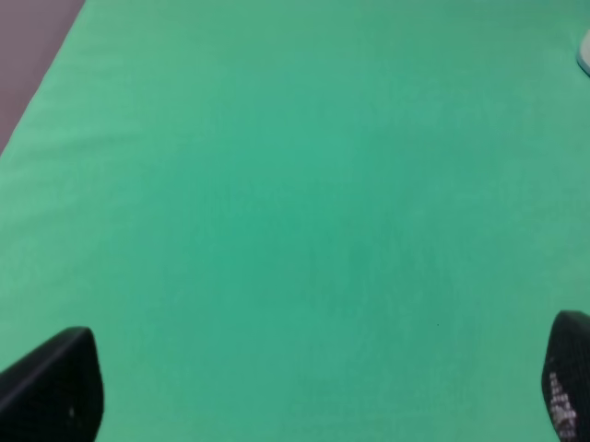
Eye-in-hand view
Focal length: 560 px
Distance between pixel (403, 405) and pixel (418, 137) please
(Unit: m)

0.204

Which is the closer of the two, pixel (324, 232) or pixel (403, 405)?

pixel (403, 405)

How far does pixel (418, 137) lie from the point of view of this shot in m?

0.437

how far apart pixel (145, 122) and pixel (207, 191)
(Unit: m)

0.080

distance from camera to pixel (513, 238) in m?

0.396

